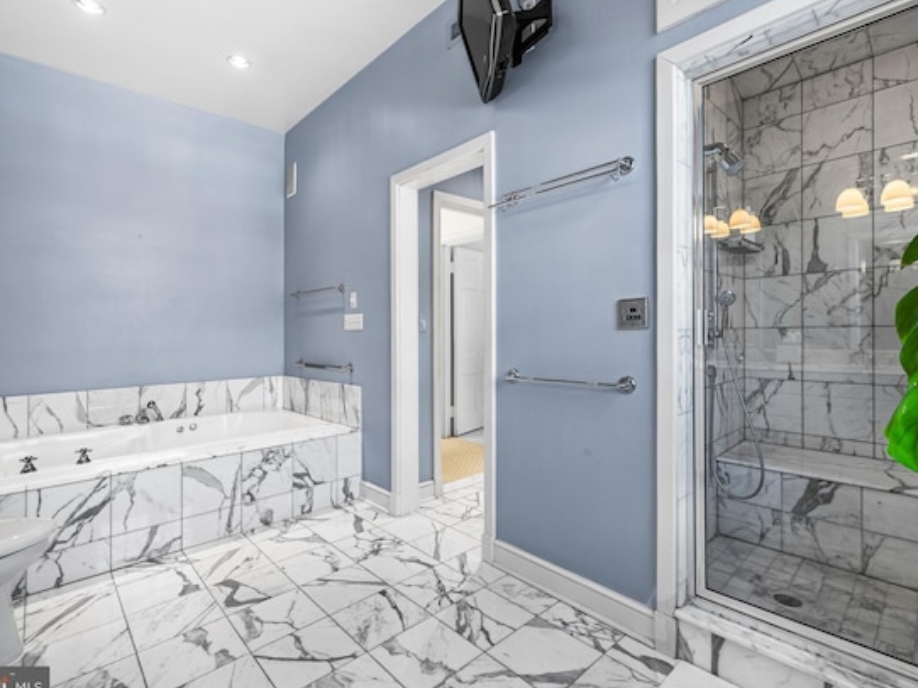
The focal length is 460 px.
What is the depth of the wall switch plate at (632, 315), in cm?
160.5
